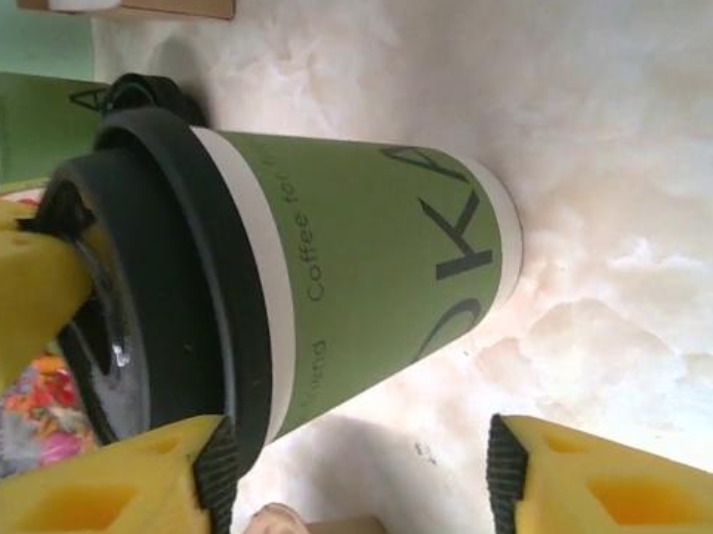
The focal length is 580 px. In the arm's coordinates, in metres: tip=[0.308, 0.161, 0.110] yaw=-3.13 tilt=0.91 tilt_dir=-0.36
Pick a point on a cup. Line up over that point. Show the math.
Cup: pixel (360, 264)
Going straight down, the gripper lands at: (649, 315)
Offset right in the image ≈ -0.031 m
Offset up in the image ≈ 0.020 m
Image right, in the arm's axes = (cos(yaw), sin(yaw)) = (cos(-3.13), sin(-3.13)) = (-1.000, -0.012)
Image up, in the arm's axes = (-sin(yaw), cos(yaw)) = (0.012, -1.000)
Move = offset right · image right + offset up · image up = -0.031 · (-1.000, -0.012) + 0.020 · (0.012, -1.000) = (0.031, -0.020) m
Goal = tip + move = (0.308, 0.161) + (0.031, -0.020) = (0.339, 0.141) m
Length of the move = √(0.031² + (-0.020)²) = 0.037 m
Lined up before the move (within 0.02 m)? 0.037 ≥ 0.02, so no
